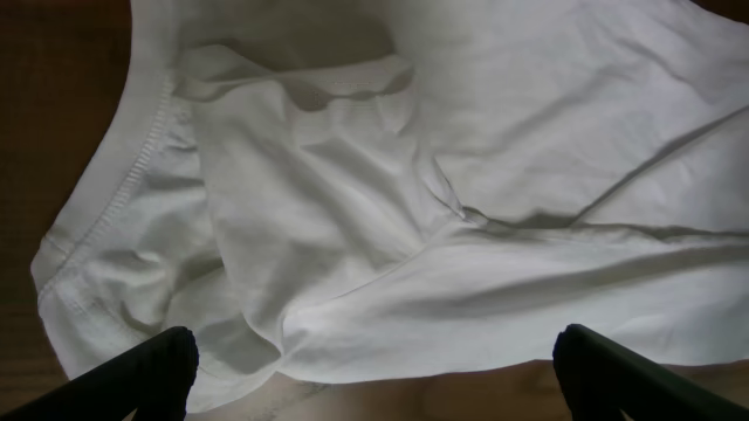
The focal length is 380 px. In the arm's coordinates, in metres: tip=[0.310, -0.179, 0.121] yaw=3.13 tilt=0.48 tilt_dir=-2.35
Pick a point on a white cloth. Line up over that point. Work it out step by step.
White cloth: pixel (372, 212)
Going straight down, the gripper lands at: (300, 246)
Offset right in the image ≈ 0.045 m
Offset up in the image ≈ 0.017 m
Image right, in the arm's axes = (cos(yaw), sin(yaw)) = (cos(3.13), sin(3.13)) = (-1.000, 0.012)
Image up, in the arm's axes = (-sin(yaw), cos(yaw)) = (-0.012, -1.000)
Move = offset right × image right + offset up × image up = 0.045 × (-1.000, 0.012) + 0.017 × (-0.012, -1.000) = (-0.045, -0.016) m
New position = tip + move = (0.310, -0.179) + (-0.045, -0.016) = (0.265, -0.195) m
Length of the move = √((-0.045)² + (-0.016)²) = 0.048 m
Lined up before moving (within 0.02 m)? 0.048 ≥ 0.02, so no
